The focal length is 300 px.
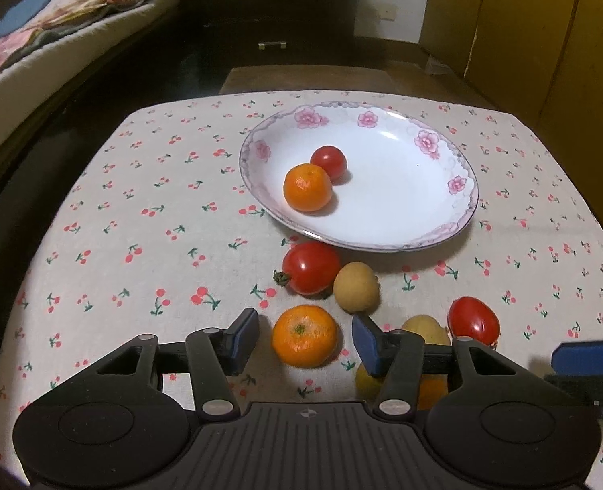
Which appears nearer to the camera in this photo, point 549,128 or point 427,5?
point 549,128

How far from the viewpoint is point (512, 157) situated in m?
0.290

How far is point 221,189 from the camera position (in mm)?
239

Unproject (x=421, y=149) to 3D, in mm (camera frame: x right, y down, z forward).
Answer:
(112, -90, 255)

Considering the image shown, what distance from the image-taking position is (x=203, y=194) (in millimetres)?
234

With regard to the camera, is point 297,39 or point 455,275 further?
point 297,39

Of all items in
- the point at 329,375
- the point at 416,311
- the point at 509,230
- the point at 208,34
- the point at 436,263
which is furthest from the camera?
the point at 208,34

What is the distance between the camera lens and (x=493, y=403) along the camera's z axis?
51mm

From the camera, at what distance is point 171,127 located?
0.308 metres

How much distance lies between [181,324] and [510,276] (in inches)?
9.33

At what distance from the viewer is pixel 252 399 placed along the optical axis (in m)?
0.142

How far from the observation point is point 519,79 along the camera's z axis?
638 mm

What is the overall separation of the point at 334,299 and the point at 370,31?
1463 mm

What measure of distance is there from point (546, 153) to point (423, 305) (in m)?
0.344

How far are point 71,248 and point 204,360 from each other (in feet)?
0.634

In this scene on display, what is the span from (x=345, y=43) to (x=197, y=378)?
109.4 centimetres

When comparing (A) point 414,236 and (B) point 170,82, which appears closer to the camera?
(A) point 414,236

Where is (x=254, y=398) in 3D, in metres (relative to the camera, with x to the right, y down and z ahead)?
(-0.025, 0.081, 0.142)

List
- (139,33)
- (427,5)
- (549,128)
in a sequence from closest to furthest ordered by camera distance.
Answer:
(139,33) < (549,128) < (427,5)

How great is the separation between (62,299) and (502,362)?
0.252 metres

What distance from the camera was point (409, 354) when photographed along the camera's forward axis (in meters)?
0.086

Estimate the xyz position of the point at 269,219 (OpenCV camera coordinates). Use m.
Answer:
(-0.024, -0.018, 0.217)

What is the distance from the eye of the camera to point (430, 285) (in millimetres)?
185
